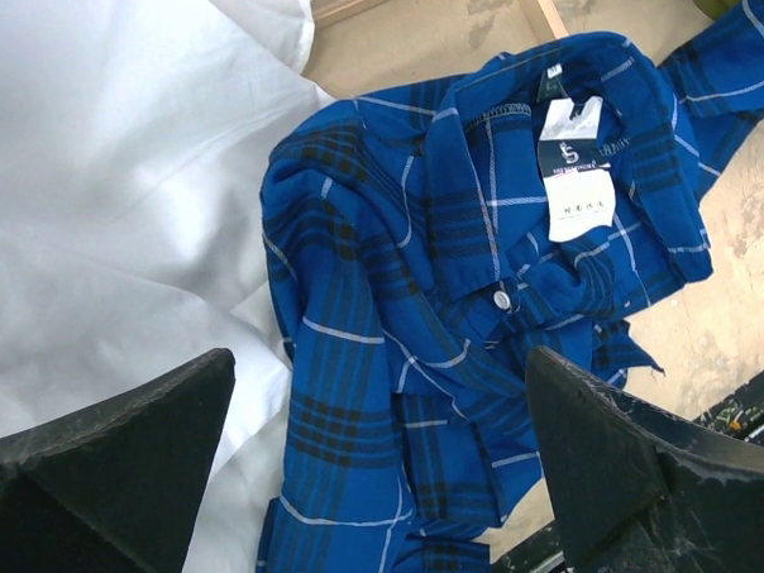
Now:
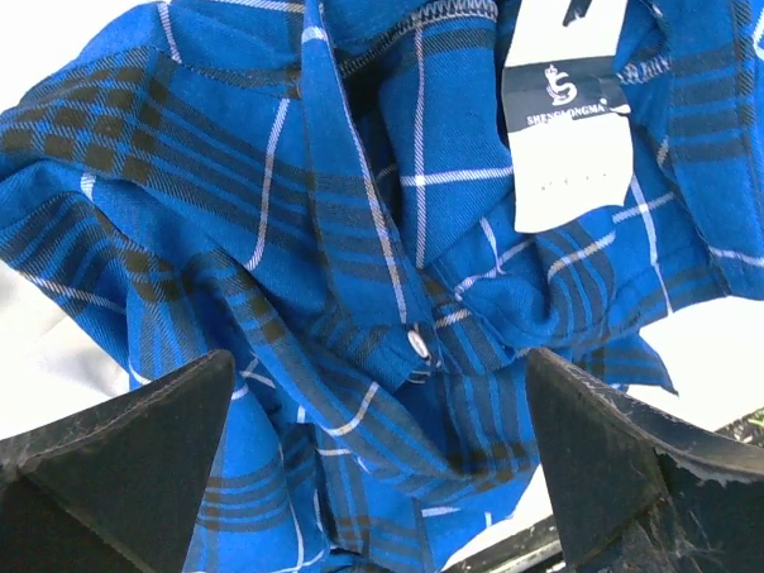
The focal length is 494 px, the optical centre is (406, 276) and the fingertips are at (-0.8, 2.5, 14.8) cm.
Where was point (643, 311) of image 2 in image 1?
[632, 299]
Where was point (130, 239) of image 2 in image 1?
[345, 217]
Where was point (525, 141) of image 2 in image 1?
[553, 182]
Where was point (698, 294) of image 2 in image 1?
[665, 290]
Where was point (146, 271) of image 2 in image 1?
[349, 239]
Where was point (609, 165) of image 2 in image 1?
[602, 197]
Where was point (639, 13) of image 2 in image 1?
[608, 116]
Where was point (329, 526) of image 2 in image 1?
[414, 493]
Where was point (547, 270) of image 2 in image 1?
[573, 260]
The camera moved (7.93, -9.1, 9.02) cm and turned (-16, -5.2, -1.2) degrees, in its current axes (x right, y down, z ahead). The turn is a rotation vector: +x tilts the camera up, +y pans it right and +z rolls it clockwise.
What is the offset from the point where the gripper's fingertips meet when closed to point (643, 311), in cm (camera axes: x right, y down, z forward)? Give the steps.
Match in image 1: (632, 299)
Lens distortion: small
With the camera's turn undone = (632, 299) rotated by (16, 5.2, 1.2) degrees = (697, 162)
Parallax in y = 162 - 311 = -149 px
Pixels from centre = 162 - 276 = -114 px
Depth = (focal length · move down - pixels from centre · move ahead) / parallax = (494 · (-9.1) - (-114) · 9.02) / (-149) = (-4495.4 - (-1028.28)) / (-149) = -3467.12 / (-149) = 23.3 cm
Right of the camera = (x - centre x) · depth / focal length = (643 - 406) · 23.3 / 494 = 11.2 cm
Down from the camera = (y - centre y) · depth / focal length = (311 - 276) · 23.3 / 494 = 1.7 cm
Offset = (right, down, depth) - fingertips = (11.2, 1.7, 23.3) - (-0.8, 2.5, 14.8) = (12.0, -0.8, 8.5) cm
Would the fingertips close on that exact spot? no
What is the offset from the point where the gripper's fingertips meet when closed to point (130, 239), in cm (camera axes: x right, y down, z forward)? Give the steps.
Match in image 1: (345, 217)
Lens distortion: small
With the camera's turn undone = (345, 217) rotated by (16, 5.2, 1.2) degrees = (390, 68)
Parallax in x = 390 - 130 = 260 px
Pixels from centre = 390 - 406 = -16 px
Depth = (focal length · move right - pixels from centre · move ahead) / parallax = (494 · 7.93 - (-16) · 9.02) / 260 = (3917.42 - (-144.32)) / 260 = 4061.74 / 260 = 15.6 cm
Right of the camera = (x - centre x) · depth / focal length = (130 - 406) · 15.6 / 494 = -8.7 cm
Down from the camera = (y - centre y) · depth / focal length = (239 - 276) · 15.6 / 494 = -1.2 cm
Offset = (right, down, depth) - fingertips = (-8.7, -1.2, 15.6) - (-0.8, 2.5, 14.8) = (-7.9, -3.7, 0.8) cm
Would the fingertips close on that exact spot? no
